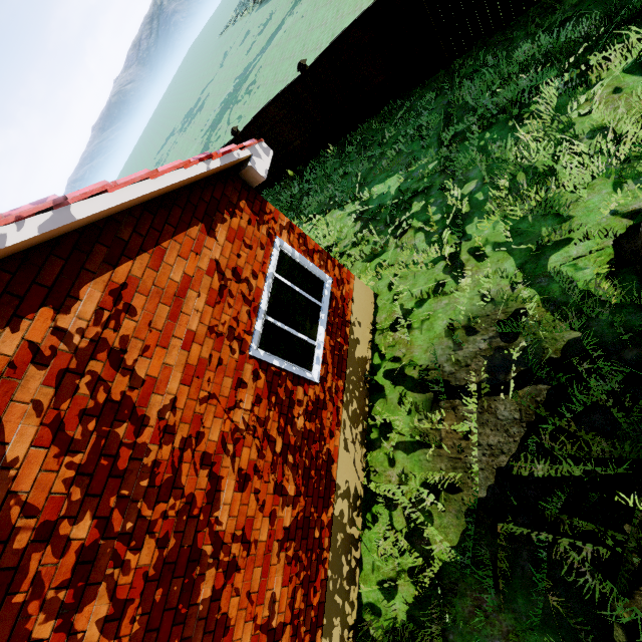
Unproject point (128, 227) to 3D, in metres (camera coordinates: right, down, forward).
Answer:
(-2.05, -1.00, 3.42)

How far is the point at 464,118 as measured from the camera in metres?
7.20

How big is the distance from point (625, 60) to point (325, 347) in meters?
7.17

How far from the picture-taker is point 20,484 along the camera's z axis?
2436mm

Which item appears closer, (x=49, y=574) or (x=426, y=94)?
(x=49, y=574)

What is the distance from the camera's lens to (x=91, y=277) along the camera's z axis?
10.1 feet

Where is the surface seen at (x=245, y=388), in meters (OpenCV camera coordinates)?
(-0.97, 0.87, 4.12)

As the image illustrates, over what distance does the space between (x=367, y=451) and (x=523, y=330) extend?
3.26 m

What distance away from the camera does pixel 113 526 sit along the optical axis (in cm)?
281

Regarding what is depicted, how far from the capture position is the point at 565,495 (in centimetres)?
385

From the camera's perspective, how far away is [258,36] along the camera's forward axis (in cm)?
3161

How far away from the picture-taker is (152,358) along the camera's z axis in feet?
11.0

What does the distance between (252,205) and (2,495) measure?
415 cm

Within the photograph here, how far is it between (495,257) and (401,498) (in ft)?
14.2

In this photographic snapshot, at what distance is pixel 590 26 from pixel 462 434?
829 cm

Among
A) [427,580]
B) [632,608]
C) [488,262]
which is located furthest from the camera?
[488,262]

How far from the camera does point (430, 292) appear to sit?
20.5 ft

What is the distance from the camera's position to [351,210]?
9.06 m

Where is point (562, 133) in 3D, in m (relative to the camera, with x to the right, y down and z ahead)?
(4.29, -3.32, 5.70)

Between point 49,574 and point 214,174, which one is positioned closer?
point 49,574

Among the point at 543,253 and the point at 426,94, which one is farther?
the point at 426,94

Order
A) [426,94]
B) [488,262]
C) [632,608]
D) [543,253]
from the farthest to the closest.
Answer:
[426,94]
[488,262]
[543,253]
[632,608]

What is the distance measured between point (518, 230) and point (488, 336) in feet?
6.61
